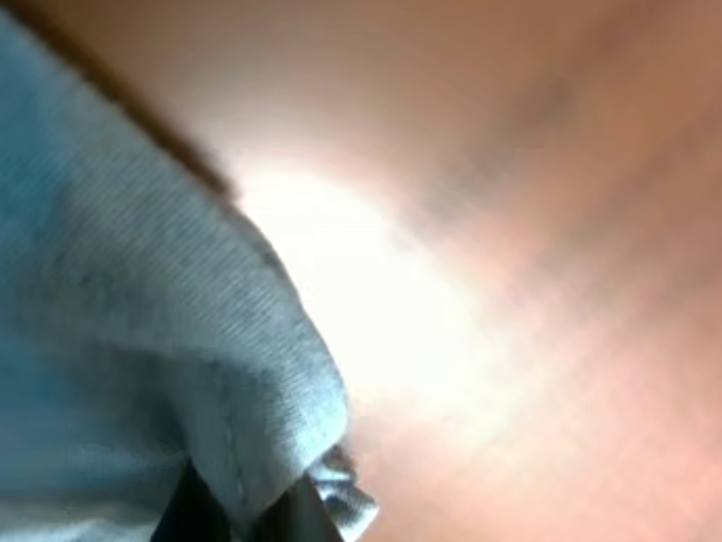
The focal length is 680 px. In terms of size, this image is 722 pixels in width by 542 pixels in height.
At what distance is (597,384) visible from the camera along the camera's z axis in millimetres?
126

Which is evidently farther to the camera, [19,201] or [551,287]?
[551,287]

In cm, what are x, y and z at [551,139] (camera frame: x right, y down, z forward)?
(2.4, -1.7, 9.3)

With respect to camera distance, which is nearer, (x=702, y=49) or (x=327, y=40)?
(x=327, y=40)

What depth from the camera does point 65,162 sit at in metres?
0.064

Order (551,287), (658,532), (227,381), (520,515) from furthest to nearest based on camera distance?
1. (658,532)
2. (520,515)
3. (551,287)
4. (227,381)

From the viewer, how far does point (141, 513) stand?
9.3 centimetres

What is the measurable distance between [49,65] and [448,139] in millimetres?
48

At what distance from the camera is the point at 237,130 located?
0.073m

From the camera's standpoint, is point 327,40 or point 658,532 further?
point 658,532

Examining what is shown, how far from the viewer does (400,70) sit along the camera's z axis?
0.078m

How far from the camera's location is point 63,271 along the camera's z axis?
2.74 inches

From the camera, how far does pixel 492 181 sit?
9.3cm

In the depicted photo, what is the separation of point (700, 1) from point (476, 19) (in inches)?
1.26

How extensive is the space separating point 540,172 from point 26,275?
6.7cm

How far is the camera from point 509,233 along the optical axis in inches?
3.89

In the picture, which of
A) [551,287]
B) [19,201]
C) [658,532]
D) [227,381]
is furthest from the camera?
[658,532]

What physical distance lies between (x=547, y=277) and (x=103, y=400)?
66mm

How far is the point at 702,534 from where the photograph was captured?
0.175 m

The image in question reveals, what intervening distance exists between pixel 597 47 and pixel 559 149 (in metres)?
0.013

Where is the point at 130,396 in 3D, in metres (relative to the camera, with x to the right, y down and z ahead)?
(-0.029, 0.016, 0.082)

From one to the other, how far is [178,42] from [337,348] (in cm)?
4.8

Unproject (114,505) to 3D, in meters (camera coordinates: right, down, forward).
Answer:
(-0.034, 0.033, 0.091)
